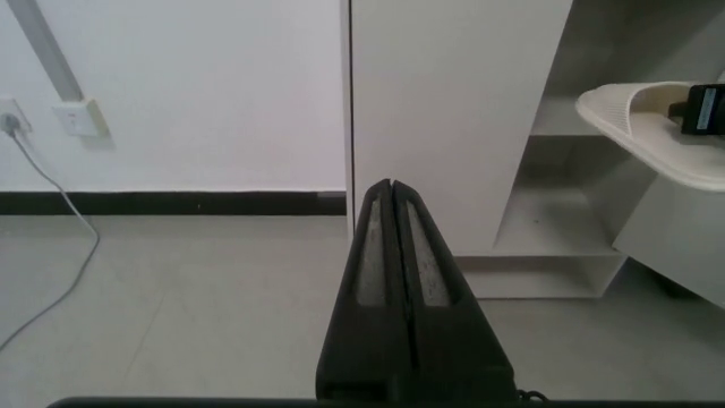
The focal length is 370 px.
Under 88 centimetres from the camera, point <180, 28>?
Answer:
Yes
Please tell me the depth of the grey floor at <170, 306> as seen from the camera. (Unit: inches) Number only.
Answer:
24.3
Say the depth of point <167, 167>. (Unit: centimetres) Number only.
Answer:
71.5
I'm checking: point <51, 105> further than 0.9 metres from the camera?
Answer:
No
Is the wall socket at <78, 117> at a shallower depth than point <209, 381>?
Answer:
No
